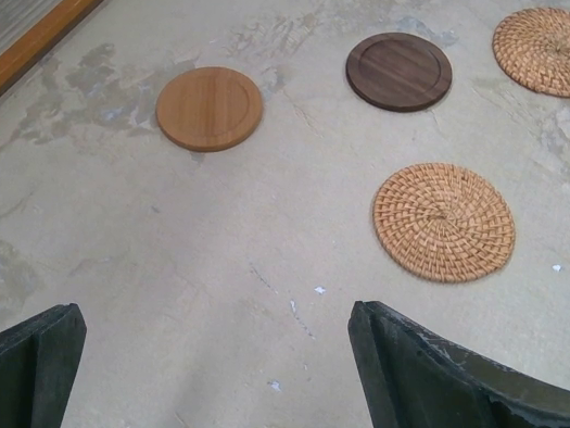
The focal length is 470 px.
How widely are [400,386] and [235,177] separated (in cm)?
27.0

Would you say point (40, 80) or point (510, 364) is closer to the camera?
point (510, 364)

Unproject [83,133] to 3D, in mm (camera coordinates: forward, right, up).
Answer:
(383, -171, 69)

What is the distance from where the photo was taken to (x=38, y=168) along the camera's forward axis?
0.364m

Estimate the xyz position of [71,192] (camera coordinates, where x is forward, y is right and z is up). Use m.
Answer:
(0.354, -0.169, 0.017)

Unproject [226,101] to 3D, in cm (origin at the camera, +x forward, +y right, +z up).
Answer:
(39.7, -5.1, 9.5)

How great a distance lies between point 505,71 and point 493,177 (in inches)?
4.48

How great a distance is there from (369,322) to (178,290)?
205 millimetres

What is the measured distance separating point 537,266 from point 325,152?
0.172 m

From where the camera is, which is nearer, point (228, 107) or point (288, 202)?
point (288, 202)

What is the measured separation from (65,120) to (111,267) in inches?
5.92

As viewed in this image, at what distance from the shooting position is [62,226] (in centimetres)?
33.9

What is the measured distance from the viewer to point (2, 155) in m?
0.369

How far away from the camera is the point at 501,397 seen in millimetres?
76

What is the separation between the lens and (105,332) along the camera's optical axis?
0.987ft

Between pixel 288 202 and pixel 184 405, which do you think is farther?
pixel 288 202

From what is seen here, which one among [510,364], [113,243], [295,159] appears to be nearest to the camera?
[510,364]

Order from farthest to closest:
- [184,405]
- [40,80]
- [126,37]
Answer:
[126,37] > [40,80] > [184,405]

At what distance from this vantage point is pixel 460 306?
1.049 ft

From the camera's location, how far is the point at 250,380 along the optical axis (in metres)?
0.290

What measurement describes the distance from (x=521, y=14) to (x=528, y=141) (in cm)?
14.6

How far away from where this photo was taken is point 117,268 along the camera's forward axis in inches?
12.75

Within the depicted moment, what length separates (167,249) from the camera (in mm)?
333
